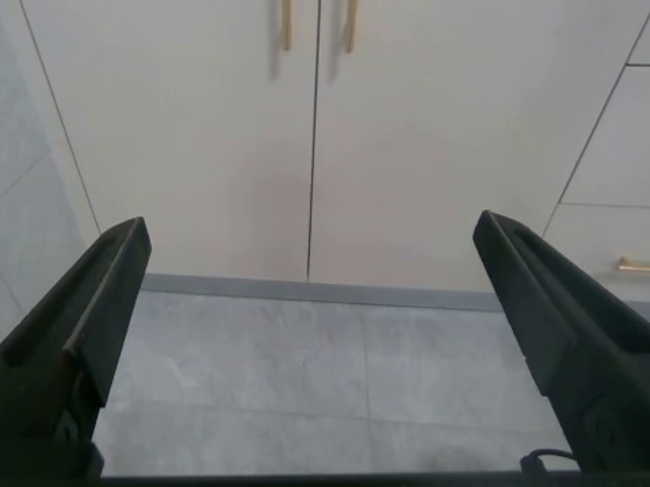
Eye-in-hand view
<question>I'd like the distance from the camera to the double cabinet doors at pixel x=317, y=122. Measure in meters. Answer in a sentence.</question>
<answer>The double cabinet doors at pixel x=317, y=122 appears at a camera distance of 0.647 meters.</answer>
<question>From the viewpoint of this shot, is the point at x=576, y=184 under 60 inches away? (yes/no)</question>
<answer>Yes</answer>
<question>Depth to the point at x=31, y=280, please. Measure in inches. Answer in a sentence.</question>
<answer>In camera coordinates, the point at x=31, y=280 has a depth of 25.2 inches.</answer>
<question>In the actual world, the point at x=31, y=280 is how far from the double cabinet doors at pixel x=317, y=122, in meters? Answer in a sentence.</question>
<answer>The distance from the point at x=31, y=280 to the double cabinet doors at pixel x=317, y=122 is 0.503 meters.</answer>
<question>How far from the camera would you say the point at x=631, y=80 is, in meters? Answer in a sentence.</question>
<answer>The point at x=631, y=80 appears at a camera distance of 0.615 meters.</answer>
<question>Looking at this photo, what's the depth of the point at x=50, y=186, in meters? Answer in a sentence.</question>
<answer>The point at x=50, y=186 lies at roughly 0.672 meters from the camera.</answer>
